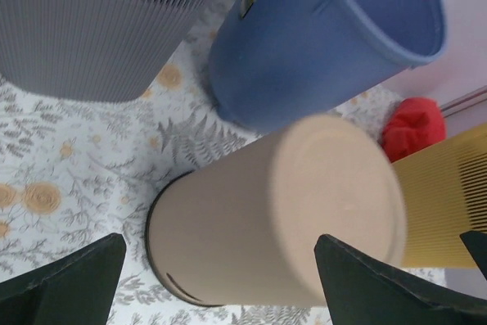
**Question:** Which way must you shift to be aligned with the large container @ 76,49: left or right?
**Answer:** Left.

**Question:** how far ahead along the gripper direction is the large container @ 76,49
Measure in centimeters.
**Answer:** 24.0 centimeters.

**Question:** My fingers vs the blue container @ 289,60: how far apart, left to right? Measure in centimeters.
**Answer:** 7.8 centimeters right.

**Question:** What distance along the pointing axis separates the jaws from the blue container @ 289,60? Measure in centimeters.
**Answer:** 28.7 centimeters.

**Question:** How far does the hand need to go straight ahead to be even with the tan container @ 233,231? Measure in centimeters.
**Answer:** 6.3 centimeters.

